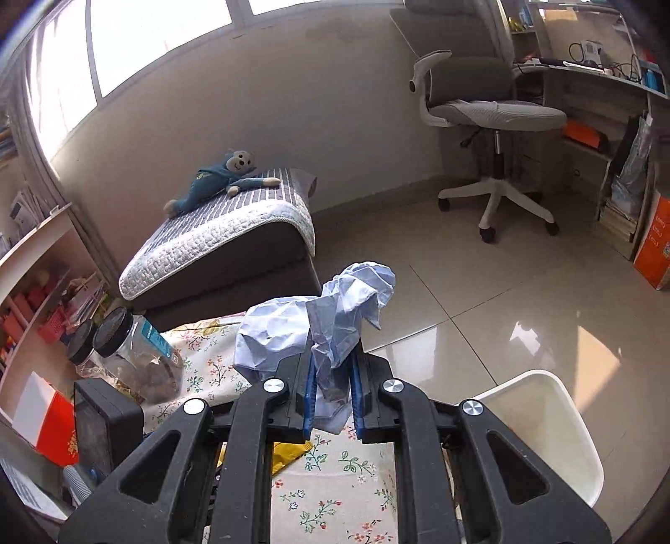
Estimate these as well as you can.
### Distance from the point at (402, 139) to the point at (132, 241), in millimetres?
1436 mm

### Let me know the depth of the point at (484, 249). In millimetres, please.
808 mm

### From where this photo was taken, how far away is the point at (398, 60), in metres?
0.837 m

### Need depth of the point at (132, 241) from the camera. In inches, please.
40.5 in

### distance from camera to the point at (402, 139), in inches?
42.1 in

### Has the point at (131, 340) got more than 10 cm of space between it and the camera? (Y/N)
Y

